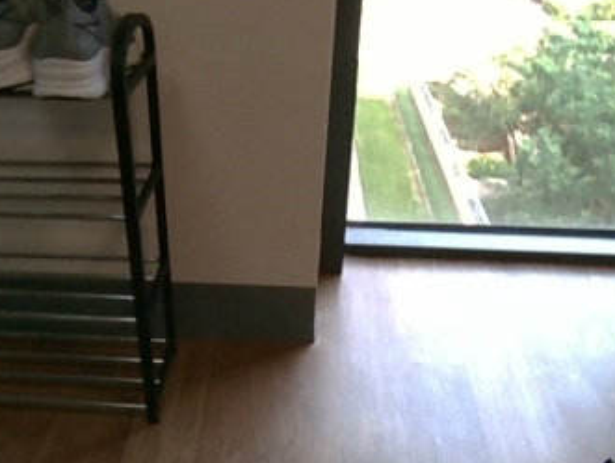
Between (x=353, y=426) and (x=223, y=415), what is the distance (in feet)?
0.63

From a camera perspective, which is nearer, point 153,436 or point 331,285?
point 153,436

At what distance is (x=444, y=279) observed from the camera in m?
1.48

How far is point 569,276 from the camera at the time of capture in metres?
1.53

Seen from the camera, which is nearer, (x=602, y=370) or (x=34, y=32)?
(x=34, y=32)

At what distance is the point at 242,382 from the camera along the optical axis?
115.6 cm

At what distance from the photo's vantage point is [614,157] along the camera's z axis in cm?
150.1

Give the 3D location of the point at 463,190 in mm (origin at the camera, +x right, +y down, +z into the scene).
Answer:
(305, -77, 1530)

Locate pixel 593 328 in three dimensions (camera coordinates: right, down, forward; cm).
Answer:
(50.6, 17.6, 136.6)

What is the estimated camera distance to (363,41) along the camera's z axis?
140.0cm

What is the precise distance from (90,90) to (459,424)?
2.296 ft

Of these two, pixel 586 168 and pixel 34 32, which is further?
pixel 586 168

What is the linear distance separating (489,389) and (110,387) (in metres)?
0.59

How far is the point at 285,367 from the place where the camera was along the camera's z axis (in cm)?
119.9

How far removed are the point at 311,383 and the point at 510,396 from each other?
1.012 feet

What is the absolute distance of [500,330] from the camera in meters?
1.34

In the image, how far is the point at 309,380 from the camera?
1.17 m

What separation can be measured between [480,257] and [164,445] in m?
0.82

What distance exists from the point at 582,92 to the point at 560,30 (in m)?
0.12

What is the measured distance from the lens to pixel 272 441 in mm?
1038

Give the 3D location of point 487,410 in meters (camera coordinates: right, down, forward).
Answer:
(0.272, 0.273, 1.137)
